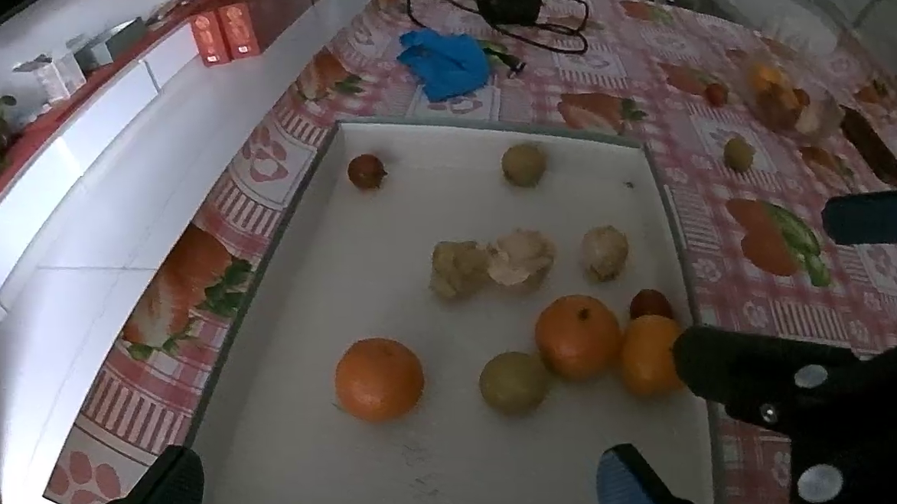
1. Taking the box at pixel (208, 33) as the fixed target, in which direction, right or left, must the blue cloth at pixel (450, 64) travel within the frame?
left
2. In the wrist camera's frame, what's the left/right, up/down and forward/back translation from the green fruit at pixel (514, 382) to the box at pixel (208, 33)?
left 91.5cm, up 131.7cm and forward 156.0cm
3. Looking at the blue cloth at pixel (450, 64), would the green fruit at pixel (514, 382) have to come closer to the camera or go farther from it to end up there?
farther
